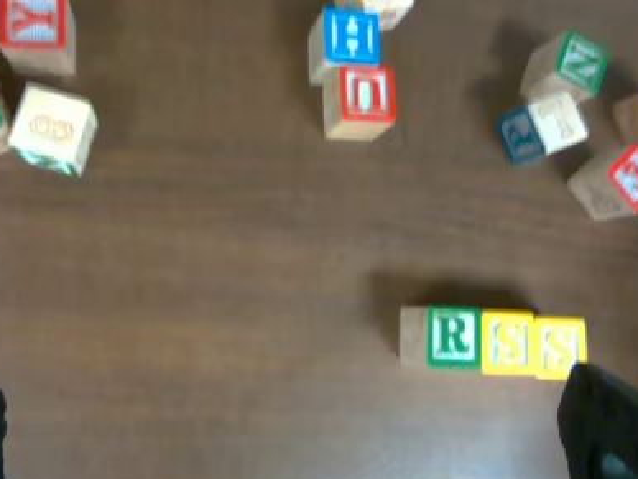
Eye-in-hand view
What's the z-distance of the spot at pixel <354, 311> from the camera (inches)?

It's 11.6in away.

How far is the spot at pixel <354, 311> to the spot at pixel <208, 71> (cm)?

Close to 15.4cm.

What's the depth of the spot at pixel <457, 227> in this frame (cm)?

It's 31.8cm away.

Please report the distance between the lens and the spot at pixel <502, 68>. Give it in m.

0.340m from the camera.

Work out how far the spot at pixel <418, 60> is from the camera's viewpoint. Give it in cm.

Estimated at 32.4cm.

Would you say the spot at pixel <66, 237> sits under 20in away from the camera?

Yes

